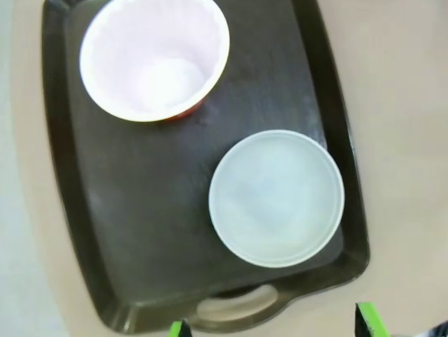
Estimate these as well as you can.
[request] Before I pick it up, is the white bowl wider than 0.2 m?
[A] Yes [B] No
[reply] [B] No
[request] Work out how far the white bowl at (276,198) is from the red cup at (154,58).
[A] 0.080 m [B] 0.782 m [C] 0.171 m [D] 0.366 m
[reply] [C] 0.171 m
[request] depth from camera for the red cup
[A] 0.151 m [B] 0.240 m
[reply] [B] 0.240 m
